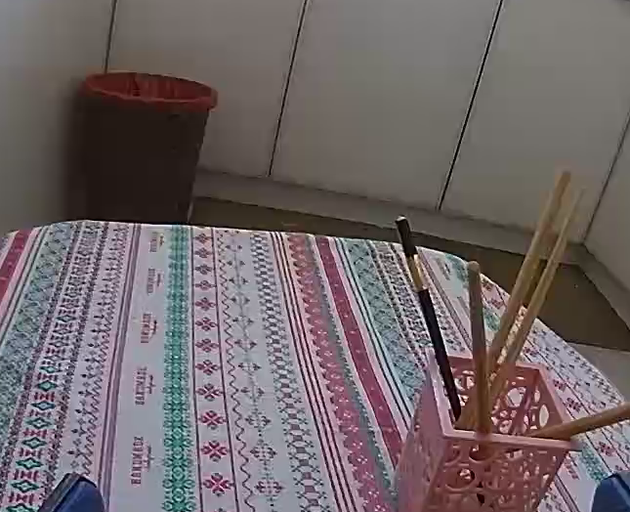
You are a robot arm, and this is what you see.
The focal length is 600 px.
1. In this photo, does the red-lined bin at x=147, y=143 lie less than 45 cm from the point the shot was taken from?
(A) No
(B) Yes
A
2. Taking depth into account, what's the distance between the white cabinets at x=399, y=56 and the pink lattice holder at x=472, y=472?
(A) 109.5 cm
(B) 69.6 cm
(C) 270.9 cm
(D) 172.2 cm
A
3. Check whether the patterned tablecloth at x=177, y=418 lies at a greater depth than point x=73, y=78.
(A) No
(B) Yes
A
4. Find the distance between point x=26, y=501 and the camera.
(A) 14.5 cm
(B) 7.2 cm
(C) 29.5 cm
C
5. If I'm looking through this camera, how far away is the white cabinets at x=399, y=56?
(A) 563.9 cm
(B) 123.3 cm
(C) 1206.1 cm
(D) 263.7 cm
B
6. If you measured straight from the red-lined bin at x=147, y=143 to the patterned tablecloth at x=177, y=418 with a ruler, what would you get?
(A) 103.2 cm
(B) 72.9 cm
B
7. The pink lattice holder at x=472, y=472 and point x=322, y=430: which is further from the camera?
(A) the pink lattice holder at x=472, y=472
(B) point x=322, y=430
B
